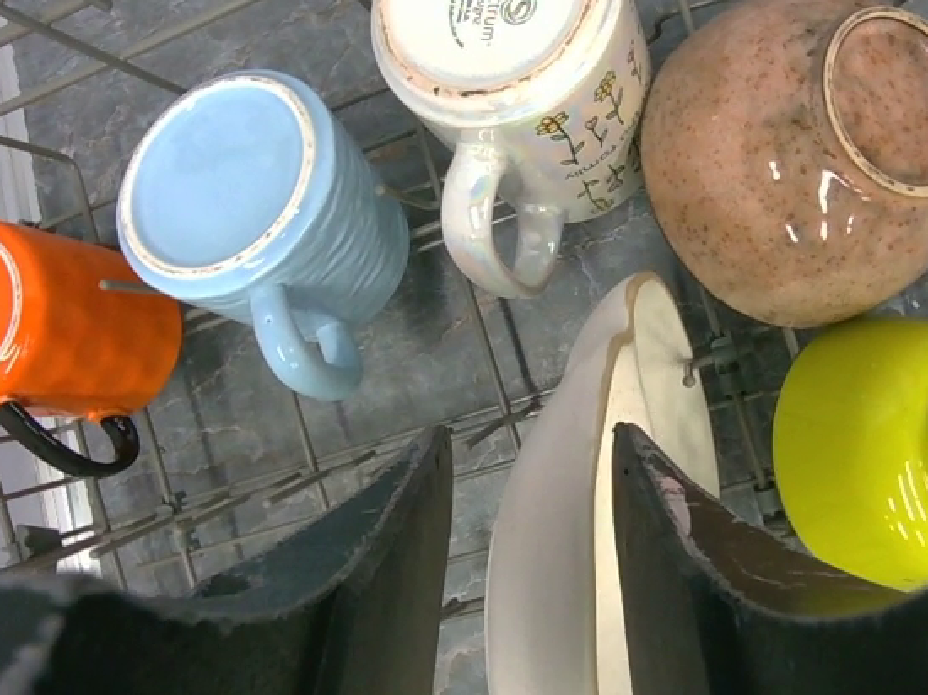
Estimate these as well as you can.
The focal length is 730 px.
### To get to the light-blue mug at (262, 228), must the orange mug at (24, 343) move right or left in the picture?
Right

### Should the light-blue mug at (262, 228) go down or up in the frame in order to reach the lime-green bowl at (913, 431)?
Down

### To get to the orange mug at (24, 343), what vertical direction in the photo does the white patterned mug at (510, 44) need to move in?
Down

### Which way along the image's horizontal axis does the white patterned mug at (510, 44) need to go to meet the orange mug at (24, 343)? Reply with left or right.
Left

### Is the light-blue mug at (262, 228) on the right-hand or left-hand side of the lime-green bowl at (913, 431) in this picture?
Left

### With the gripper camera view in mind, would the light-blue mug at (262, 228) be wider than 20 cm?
No

